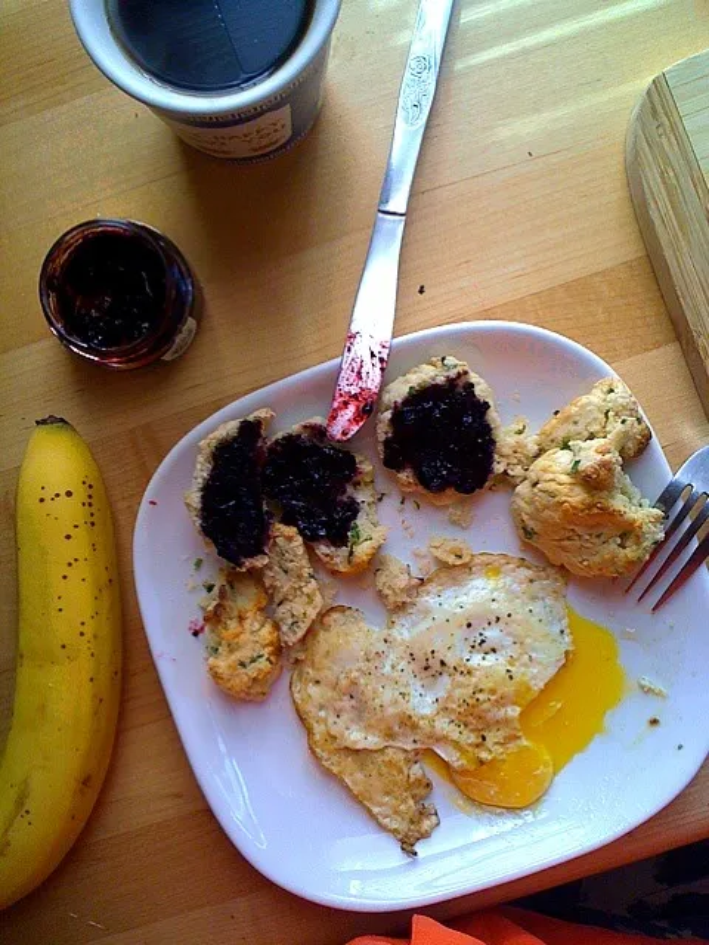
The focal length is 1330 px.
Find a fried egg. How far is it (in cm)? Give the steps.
Position in the image: (439, 681)
Edge pixels: (321, 758), (563, 598)
Apparent size = sqrt((563 - 321)^2 + (758 - 598)^2) = 290 px
Physical size: about 10.2 cm
Distance from the camera = focal length * physical size / apparent size = 1330 * 10.2 / 290 = 46.8 cm
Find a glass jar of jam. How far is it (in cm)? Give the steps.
Position in the image: (118, 294)
Edge pixels: (49, 251), (191, 338)
Apparent size = sqrt((191 - 49)^2 + (338 - 251)^2) = 167 px
Physical size: about 5.7 cm
Distance from the camera = focal length * physical size / apparent size = 1330 * 5.7 / 167 = 45.4 cm
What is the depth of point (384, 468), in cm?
47.5
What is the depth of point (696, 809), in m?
0.462
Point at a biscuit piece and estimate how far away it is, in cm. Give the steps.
Position in the image: (232, 492)
Edge pixels: (232, 420), (232, 566)
Apparent size = 566 - 420 = 146 px
Physical size: about 5.1 cm
Distance from the camera = focal length * physical size / apparent size = 1330 * 5.1 / 146 = 46.5 cm
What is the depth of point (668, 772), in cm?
45.5
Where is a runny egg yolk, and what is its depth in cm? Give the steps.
Position in the image: (554, 722)
Edge pixels: (491, 803), (615, 638)
Apparent size = sqrt((615 - 491)^2 + (803 - 638)^2) = 206 px
Physical size: about 7.2 cm
Distance from the camera = focal length * physical size / apparent size = 1330 * 7.2 / 206 = 46.5 cm
